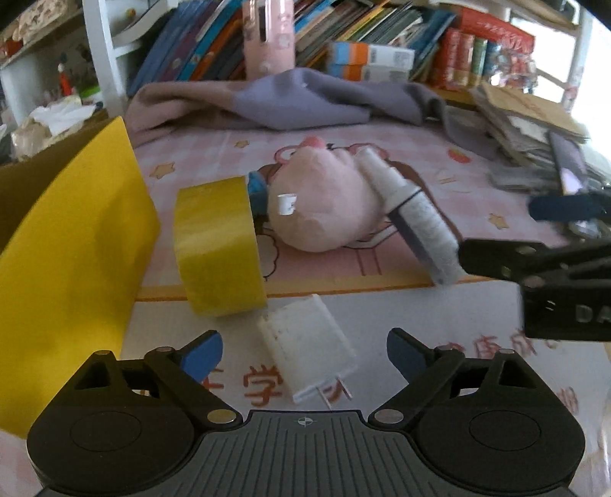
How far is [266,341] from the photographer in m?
0.157

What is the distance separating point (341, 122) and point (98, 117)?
0.468 metres

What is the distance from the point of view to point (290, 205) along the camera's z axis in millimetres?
162

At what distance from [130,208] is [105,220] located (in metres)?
0.034

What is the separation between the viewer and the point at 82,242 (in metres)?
0.133

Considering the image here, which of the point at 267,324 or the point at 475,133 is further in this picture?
the point at 475,133

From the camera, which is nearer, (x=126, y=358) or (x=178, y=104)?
(x=126, y=358)

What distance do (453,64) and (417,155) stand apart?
1.053ft

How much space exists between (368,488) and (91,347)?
6.80 inches

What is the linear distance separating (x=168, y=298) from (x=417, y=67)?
57.1 centimetres

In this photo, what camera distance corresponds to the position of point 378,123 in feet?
1.287

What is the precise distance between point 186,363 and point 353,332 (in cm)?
11.4

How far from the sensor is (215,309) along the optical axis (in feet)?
0.502

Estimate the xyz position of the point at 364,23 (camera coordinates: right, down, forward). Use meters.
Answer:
(0.103, -0.429, 0.367)

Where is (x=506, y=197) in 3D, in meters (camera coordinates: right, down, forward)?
(0.252, -0.084, 0.288)

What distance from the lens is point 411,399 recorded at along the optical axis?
0.214 feet

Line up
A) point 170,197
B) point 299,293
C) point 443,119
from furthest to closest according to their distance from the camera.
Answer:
point 443,119
point 170,197
point 299,293

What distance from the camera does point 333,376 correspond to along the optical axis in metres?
0.142

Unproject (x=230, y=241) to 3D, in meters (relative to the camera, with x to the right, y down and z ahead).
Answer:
(-0.038, -0.011, 0.137)

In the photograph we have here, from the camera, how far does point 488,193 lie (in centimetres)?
28.9

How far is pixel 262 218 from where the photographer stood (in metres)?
0.252

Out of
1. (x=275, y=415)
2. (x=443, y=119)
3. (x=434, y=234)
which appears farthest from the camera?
(x=443, y=119)
